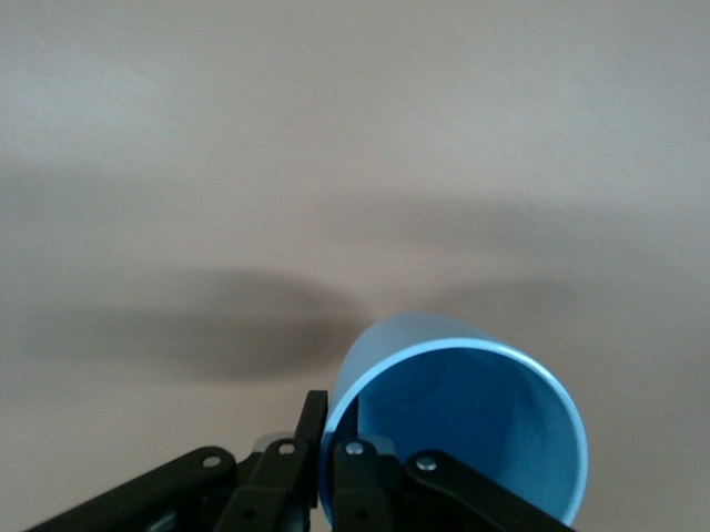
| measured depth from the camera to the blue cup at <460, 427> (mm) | 195 |
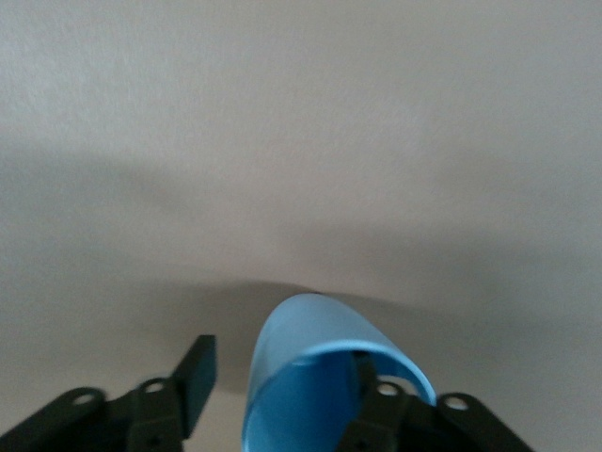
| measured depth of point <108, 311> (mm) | 228 |
